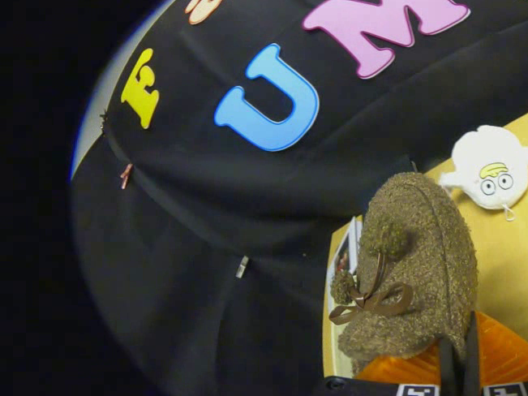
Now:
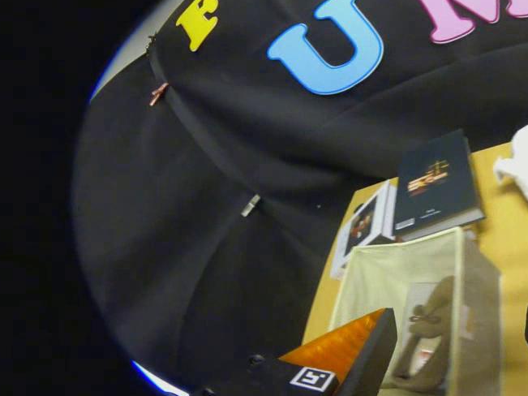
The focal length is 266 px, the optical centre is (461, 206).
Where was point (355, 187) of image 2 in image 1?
[331, 229]
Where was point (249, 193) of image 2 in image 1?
[237, 256]
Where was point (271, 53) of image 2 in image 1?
[218, 120]
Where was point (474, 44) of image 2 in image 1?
[398, 71]
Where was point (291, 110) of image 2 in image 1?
[252, 170]
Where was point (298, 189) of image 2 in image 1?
[280, 241]
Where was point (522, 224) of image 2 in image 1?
[480, 227]
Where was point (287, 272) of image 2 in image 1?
[294, 320]
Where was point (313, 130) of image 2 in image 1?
[277, 183]
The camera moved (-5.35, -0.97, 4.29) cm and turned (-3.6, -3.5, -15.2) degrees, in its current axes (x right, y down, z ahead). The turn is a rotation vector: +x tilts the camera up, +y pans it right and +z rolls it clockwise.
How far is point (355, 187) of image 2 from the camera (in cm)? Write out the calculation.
Same point in image 1: (331, 229)
Lens distortion: too large to triangulate
Depth by eye ≈ 93.1 cm
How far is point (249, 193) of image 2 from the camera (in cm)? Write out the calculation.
Same point in image 1: (237, 256)
Lens distortion: too large to triangulate
Depth by eye ≈ 82.0 cm
